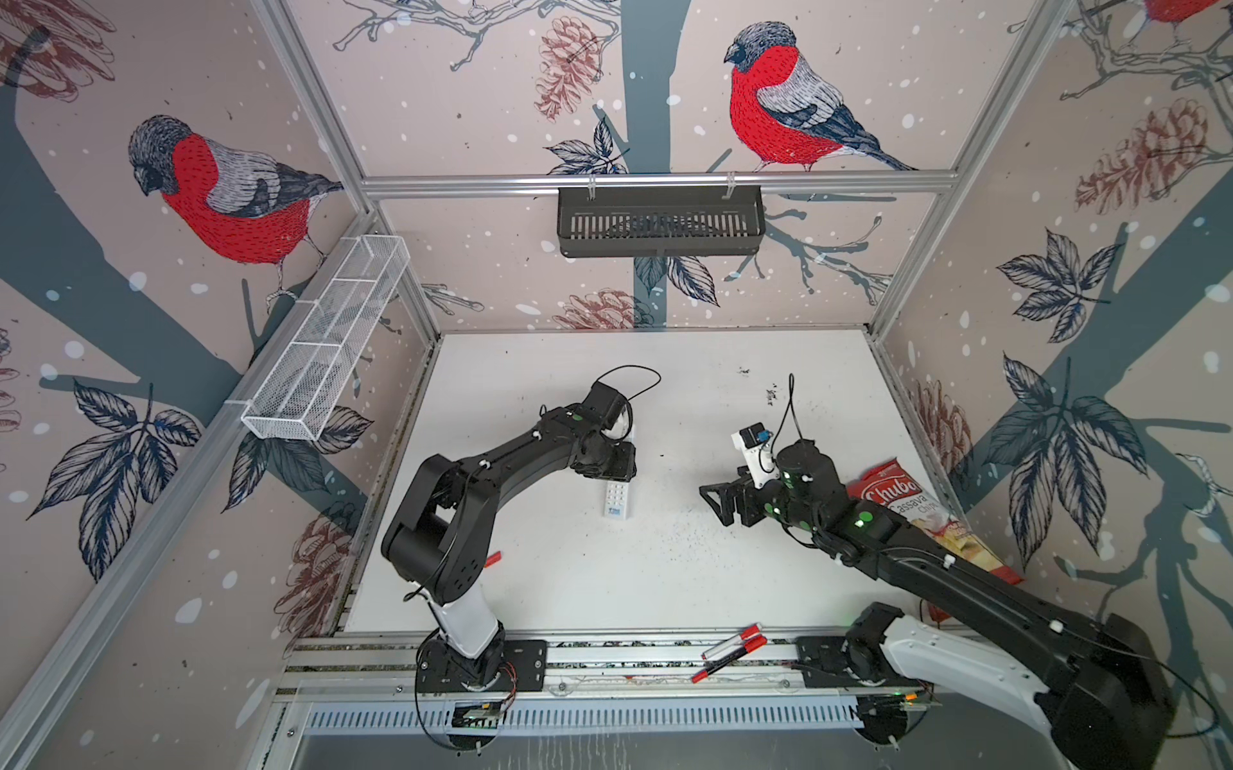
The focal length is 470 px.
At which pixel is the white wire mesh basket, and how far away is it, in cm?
(299, 391), 73.2 cm
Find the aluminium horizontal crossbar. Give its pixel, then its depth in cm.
(722, 183), 94.4 cm
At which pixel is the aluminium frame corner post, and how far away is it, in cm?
(286, 39), 75.9 cm
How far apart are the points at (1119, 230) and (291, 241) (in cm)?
125.6
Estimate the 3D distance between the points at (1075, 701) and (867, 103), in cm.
91.6
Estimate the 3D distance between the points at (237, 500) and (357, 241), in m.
0.51
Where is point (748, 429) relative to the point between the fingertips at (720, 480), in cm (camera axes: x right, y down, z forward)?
2.4, -10.0, -9.9
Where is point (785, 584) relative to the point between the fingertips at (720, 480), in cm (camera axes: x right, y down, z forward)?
12.1, 19.3, 2.7
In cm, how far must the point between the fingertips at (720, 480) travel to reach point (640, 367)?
23.8
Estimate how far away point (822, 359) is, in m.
1.20
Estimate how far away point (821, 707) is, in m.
0.71
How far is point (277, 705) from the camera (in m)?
0.73
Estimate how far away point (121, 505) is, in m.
0.53
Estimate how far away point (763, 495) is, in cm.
69.6
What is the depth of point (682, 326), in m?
1.28
